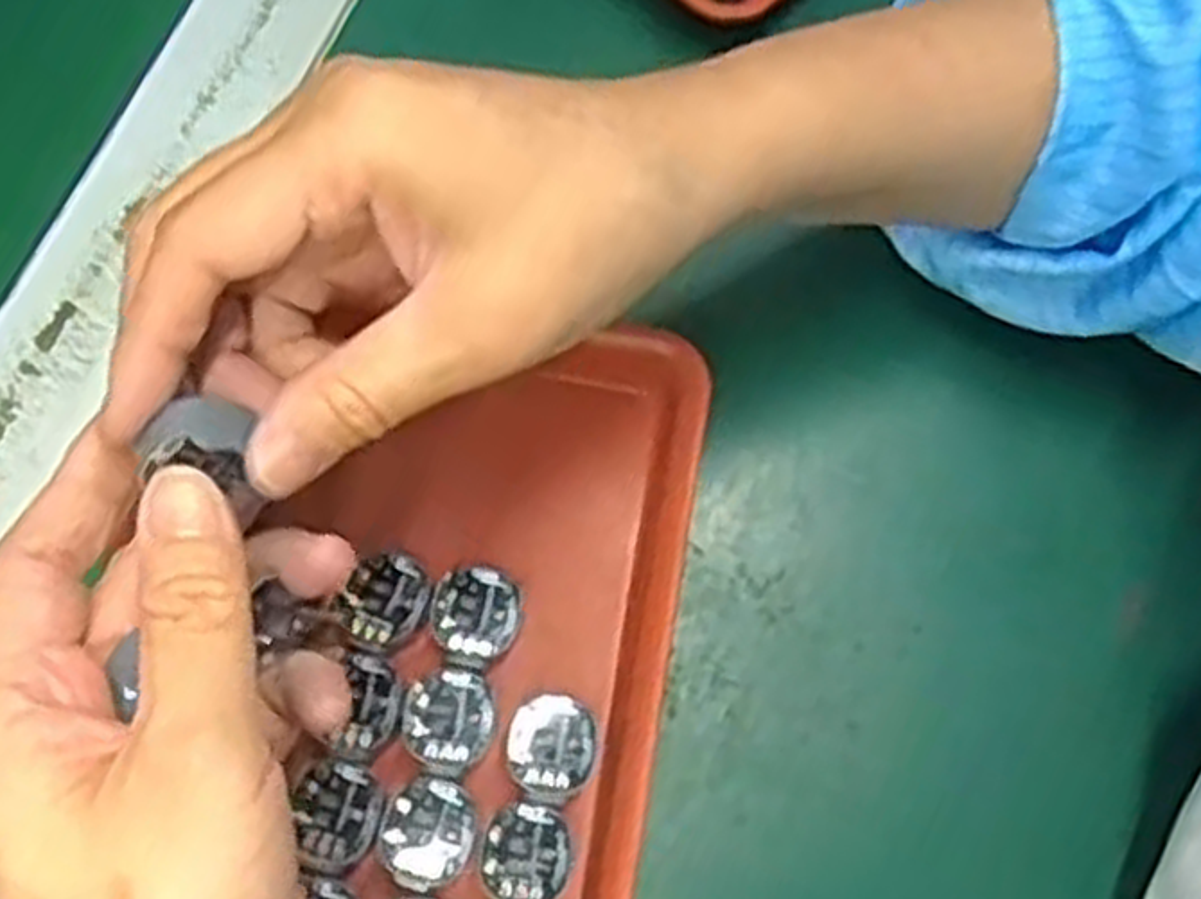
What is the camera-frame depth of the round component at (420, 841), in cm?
35.7
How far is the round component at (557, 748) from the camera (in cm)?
36.6
